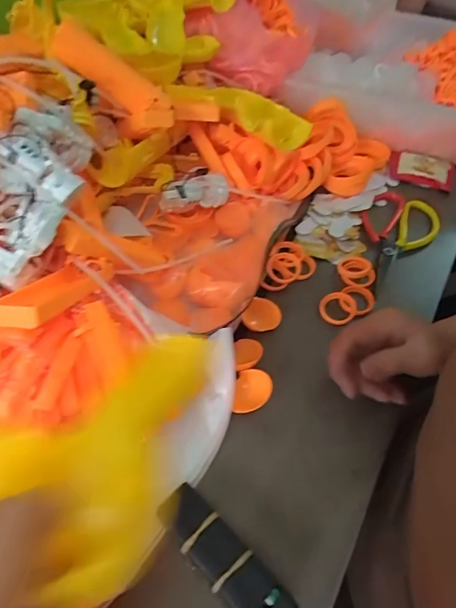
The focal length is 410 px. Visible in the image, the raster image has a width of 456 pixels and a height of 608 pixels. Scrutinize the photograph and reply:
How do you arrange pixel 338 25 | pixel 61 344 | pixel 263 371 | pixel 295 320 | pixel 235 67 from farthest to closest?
pixel 338 25 > pixel 235 67 > pixel 295 320 > pixel 263 371 > pixel 61 344

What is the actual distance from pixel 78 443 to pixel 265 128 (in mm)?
342

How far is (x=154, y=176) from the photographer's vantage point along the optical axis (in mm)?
462

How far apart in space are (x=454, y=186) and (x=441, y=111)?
99 millimetres

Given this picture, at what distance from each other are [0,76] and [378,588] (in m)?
0.510

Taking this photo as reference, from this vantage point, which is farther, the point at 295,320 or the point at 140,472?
the point at 295,320

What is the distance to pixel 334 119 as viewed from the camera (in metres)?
0.536

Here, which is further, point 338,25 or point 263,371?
point 338,25

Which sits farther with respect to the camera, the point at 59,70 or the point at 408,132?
the point at 408,132

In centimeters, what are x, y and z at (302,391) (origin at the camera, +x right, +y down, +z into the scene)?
(6.6, 7.8, 36.7)

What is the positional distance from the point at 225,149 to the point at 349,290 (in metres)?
0.219

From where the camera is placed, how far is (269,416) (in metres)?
0.356

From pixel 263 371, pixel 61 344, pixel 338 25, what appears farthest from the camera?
pixel 338 25

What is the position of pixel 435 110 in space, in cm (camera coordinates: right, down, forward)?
(27.4, -25.5, 54.6)

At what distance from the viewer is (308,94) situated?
549mm

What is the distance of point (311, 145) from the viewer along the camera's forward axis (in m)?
0.485

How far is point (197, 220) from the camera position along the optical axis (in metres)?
0.468

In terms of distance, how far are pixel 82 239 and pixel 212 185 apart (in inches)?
6.39

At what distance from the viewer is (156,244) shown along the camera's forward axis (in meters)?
0.437

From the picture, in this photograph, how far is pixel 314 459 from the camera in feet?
1.132

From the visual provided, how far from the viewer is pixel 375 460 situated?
34.4 cm

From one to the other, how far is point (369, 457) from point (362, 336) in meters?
0.101

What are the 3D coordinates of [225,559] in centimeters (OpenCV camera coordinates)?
(-0.1, 17.2, 27.8)
